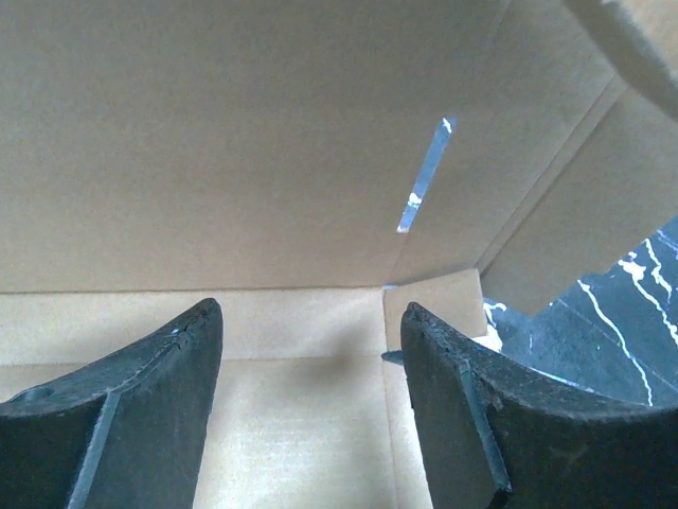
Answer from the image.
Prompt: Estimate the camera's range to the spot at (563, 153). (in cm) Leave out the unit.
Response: 12.5

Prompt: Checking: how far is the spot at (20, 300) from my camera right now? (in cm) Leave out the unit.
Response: 17.1

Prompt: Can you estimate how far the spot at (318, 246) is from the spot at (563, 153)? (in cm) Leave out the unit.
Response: 7.9

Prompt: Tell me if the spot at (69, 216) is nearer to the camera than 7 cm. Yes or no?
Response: No.

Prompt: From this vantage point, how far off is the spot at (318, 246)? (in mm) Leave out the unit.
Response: 160

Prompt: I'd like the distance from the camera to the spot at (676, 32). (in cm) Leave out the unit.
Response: 9.5

